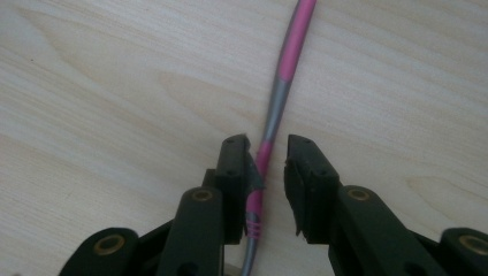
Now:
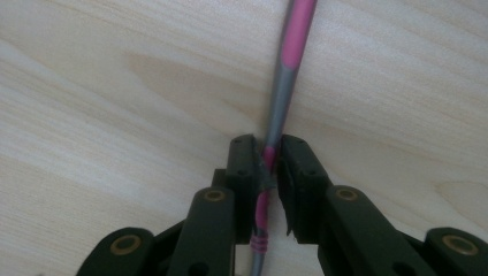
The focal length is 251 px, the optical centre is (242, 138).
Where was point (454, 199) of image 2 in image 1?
[423, 193]
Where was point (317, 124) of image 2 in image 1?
[305, 127]
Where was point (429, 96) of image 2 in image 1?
[393, 105]
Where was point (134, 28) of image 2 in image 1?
[163, 52]
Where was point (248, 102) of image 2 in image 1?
[249, 109]
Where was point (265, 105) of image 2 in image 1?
[263, 111]
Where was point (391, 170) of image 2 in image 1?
[369, 167]
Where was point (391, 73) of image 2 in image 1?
[362, 87]
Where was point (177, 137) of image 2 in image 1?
[191, 137]
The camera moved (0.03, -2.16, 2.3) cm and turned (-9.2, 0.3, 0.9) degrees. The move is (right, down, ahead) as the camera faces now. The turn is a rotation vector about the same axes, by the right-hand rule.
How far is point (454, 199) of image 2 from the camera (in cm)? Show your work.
Same point in image 1: (423, 193)
Lens distortion: small
With the camera's turn undone = (423, 193) rotated by (9.2, -0.3, -0.9) degrees = (418, 149)
Parallax in y = 149 - 199 = -50 px
Pixels from centre = 149 - 138 = 11 px
Depth = (focal length · move down - pixels from centre · move ahead) / parallax = (251 · (-2.16) - 11 · 2.3) / (-50) = (-542.16 - 25.3) / (-50) = -567.46 / (-50) = 11.3 cm
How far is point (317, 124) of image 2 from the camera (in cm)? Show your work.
Same point in image 1: (305, 127)
Lens distortion: small
With the camera's turn undone = (305, 127) rotated by (9.2, -0.3, -0.9) degrees = (304, 85)
Parallax in y = 85 - 124 = -39 px
Pixels from centre = 85 - 138 = -53 px
Depth = (focal length · move down - pixels from centre · move ahead) / parallax = (251 · (-2.16) - (-53) · 2.3) / (-39) = (-542.16 - (-121.9)) / (-39) = -420.26 / (-39) = 10.8 cm
